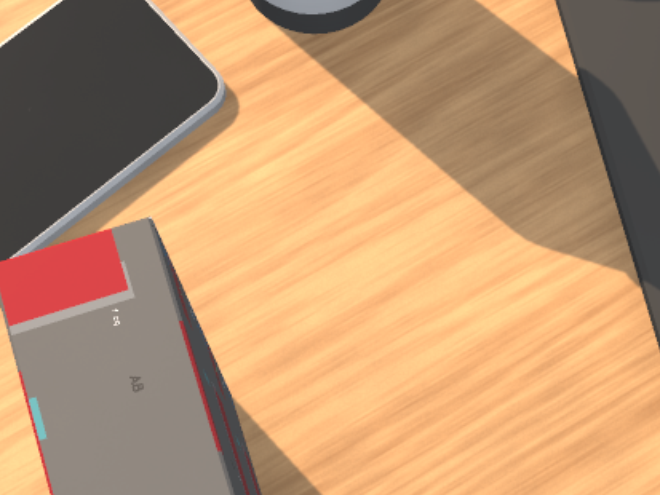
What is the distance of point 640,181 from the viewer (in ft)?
1.762

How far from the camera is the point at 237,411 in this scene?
0.527 m

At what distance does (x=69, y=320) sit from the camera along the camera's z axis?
364 millimetres

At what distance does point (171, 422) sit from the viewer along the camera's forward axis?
354mm

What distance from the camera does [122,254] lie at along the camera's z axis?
0.369 m
